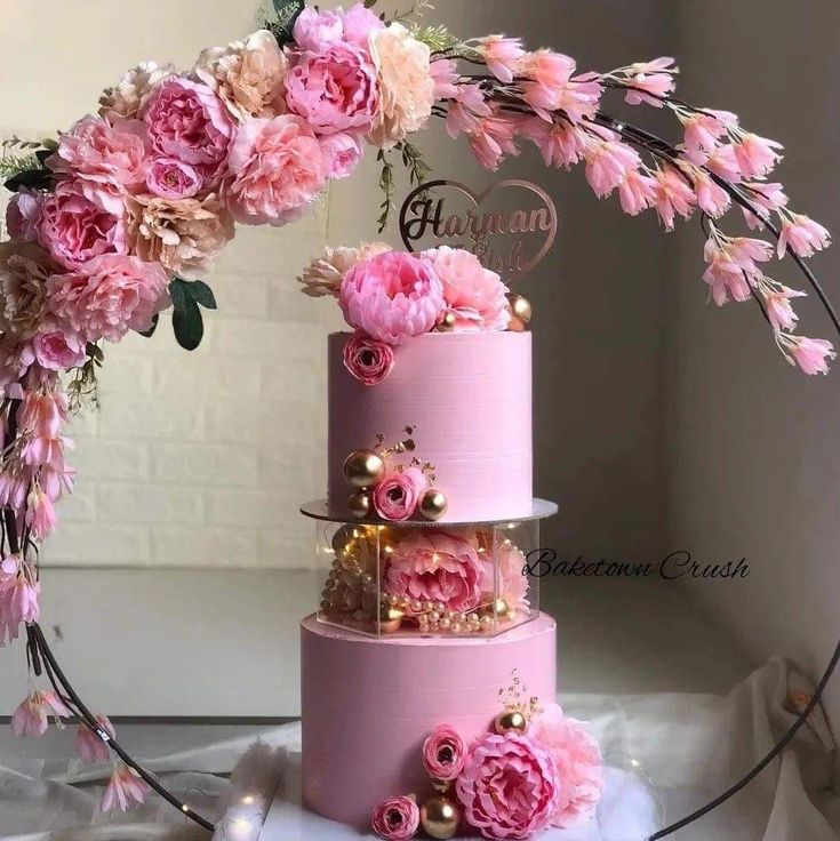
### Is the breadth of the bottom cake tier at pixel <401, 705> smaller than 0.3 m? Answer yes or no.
Yes.

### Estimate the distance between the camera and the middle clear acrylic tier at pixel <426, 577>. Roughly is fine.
Around 1.3 m.

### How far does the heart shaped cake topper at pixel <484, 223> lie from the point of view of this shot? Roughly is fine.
Around 1.4 m.

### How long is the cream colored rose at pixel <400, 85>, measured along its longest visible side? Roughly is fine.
Around 0.1 m.

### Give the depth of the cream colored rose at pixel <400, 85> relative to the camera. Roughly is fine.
Around 1.2 m.

